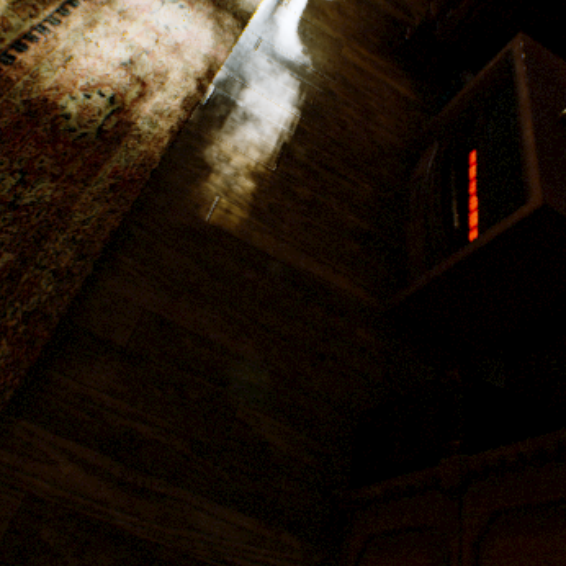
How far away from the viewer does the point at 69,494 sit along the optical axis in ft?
5.11

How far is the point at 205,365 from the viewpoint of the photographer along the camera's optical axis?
74.5 inches

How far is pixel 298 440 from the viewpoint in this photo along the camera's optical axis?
6.35ft

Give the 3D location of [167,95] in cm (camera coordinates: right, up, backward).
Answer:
(-53, 87, -230)

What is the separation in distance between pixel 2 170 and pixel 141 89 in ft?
2.43

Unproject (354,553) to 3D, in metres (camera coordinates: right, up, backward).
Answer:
(0.22, -0.79, -1.72)

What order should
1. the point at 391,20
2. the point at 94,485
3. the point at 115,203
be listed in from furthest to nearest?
the point at 391,20 > the point at 115,203 > the point at 94,485

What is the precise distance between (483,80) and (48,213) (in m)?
2.10

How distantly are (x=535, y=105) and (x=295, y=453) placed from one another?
1619mm

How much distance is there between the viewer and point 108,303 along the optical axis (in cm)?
182

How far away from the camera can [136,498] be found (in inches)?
64.2

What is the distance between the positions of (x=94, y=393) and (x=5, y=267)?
1.59 ft

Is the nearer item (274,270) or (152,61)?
(274,270)

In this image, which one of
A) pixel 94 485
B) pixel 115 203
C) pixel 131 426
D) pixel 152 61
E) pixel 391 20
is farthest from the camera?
pixel 391 20

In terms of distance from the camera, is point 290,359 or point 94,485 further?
point 290,359

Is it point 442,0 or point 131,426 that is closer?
point 131,426

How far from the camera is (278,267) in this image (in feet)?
7.29

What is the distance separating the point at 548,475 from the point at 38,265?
1.54 meters

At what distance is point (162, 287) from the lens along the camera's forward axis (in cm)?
194

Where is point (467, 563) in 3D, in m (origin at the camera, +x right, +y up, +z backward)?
(0.42, -0.62, -1.31)

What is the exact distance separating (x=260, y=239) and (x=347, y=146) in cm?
91

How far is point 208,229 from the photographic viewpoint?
2.14 meters

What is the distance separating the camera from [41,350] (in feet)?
5.40
